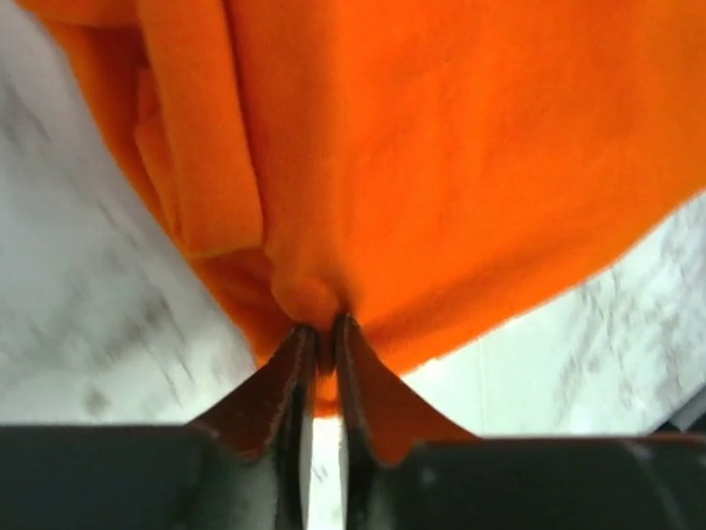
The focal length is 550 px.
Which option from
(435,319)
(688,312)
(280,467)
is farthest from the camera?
(688,312)

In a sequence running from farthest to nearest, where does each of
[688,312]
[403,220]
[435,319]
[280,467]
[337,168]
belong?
[688,312] → [435,319] → [403,220] → [337,168] → [280,467]

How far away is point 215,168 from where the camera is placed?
112 millimetres

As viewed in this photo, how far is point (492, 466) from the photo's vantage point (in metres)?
0.033

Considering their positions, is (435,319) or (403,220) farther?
(435,319)

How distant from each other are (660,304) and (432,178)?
0.228 m

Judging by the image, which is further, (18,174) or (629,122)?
(629,122)

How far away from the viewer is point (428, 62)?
141 millimetres

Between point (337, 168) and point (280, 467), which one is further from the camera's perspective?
point (337, 168)

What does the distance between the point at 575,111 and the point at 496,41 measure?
0.133 ft

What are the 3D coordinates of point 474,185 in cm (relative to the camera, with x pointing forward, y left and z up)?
(16.4, -3.6, 2.4)

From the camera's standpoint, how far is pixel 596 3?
16.3 cm

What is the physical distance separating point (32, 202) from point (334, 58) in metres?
0.071

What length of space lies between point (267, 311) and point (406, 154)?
55mm

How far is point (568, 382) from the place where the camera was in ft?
0.968

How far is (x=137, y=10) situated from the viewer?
0.098 meters

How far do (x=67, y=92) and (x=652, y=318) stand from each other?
0.320 metres

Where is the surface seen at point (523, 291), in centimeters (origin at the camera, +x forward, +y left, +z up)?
(19.4, -5.9, -0.9)

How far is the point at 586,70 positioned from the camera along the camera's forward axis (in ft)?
0.559

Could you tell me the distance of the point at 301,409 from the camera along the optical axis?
0.109 meters

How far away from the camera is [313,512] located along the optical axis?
217mm

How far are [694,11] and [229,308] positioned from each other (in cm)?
17.9

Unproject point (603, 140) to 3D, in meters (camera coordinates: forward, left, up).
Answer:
(0.184, -0.083, 0.041)
